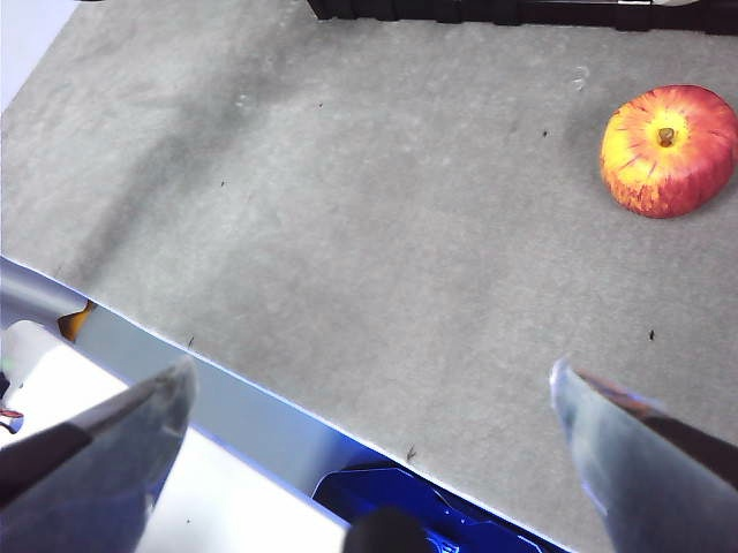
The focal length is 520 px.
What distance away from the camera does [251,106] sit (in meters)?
0.540

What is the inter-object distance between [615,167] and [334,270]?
215 millimetres

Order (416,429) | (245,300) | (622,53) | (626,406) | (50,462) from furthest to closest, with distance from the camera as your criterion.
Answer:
(245,300) → (622,53) → (416,429) → (626,406) → (50,462)

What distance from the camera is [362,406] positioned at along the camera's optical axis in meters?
0.364

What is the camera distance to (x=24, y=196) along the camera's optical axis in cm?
65.4

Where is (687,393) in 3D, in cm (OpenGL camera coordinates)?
(17.1, -6.6, -28.9)

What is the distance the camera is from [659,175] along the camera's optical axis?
281 millimetres

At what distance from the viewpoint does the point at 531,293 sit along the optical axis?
1.136ft

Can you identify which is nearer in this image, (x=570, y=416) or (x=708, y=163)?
(x=570, y=416)

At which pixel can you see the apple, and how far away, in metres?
(668, 151), 0.282 metres

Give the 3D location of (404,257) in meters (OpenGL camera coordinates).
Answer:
(0.020, 0.013, -0.395)

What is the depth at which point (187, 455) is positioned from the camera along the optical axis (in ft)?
0.275

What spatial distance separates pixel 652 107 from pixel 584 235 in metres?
0.089

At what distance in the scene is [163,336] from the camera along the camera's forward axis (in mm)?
465

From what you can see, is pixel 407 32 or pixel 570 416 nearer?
pixel 570 416

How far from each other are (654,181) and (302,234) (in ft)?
0.884

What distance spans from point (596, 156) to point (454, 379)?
0.605 feet

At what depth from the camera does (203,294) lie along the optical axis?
0.466m
